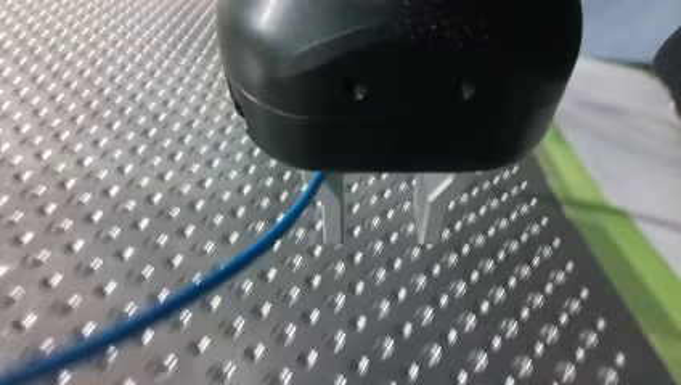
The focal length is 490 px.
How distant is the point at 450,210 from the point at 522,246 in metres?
0.04

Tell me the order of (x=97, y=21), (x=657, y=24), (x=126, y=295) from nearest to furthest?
(x=126, y=295)
(x=97, y=21)
(x=657, y=24)

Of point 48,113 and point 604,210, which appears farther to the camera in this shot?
point 604,210

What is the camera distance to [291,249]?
229 millimetres

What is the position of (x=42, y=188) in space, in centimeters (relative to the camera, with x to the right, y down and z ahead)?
(-14.0, -0.9, 22.6)

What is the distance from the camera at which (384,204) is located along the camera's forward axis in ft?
0.91

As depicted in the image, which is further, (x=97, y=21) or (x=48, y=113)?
(x=97, y=21)

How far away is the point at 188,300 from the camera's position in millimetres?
192

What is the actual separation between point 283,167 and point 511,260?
13.7 cm

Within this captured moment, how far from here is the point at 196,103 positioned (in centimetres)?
32.5

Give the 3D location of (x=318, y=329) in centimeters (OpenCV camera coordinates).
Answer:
(-1.1, 4.9, 19.5)

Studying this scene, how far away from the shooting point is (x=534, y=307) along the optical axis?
0.24 m

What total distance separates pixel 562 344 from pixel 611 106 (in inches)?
16.50

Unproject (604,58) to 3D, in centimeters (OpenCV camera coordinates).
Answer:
(38.8, -22.4, 73.6)

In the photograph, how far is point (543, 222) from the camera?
0.990ft

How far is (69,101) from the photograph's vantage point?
0.955ft

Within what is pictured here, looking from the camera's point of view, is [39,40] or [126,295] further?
[39,40]

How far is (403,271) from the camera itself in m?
0.23

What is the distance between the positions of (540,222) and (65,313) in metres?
0.26

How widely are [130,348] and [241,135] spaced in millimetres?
164

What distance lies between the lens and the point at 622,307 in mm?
251

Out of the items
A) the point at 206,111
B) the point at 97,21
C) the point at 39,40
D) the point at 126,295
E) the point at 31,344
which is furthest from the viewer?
the point at 97,21

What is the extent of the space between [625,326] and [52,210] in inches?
10.76
